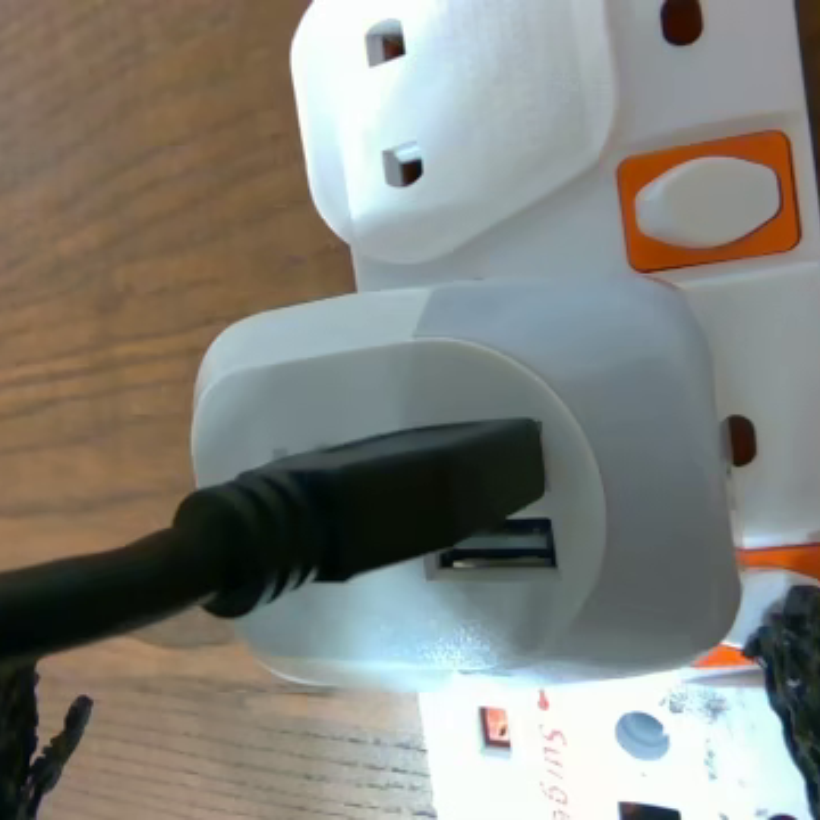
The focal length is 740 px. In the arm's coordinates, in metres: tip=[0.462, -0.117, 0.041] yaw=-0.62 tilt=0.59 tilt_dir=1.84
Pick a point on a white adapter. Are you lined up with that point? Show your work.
White adapter: at (579, 356)
Spot straight below the gripper: (372, 678)
Gap right in the picture ≈ 0.027 m
Gap up in the picture ≈ 0.041 m
Picture right, in the arm's axes = (cos(yaw), sin(yaw)) = (cos(-0.62), sin(-0.62)) = (0.814, -0.581)
Picture up, in the arm's axes = (-sin(yaw), cos(yaw)) = (0.581, 0.814)
Move = gap right * picture right + gap up * picture up = 0.027 * (0.814, -0.581) + 0.041 * (0.581, 0.814) = (0.046, 0.018) m
New position = tip + move = (0.462, -0.117) + (0.046, 0.018) = (0.508, -0.099) m
Distance to move = sqrt(0.046^2 + 0.018^2) = 0.049 m
Lined up (within 0.02 m)? 0.049 >= 0.02, so no
